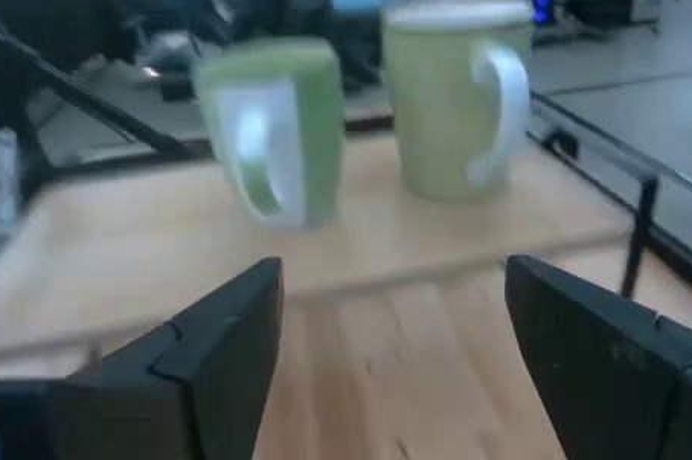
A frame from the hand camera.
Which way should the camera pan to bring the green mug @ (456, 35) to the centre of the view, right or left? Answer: right
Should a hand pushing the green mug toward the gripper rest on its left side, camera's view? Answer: no
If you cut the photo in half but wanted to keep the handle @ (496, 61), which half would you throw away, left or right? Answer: left
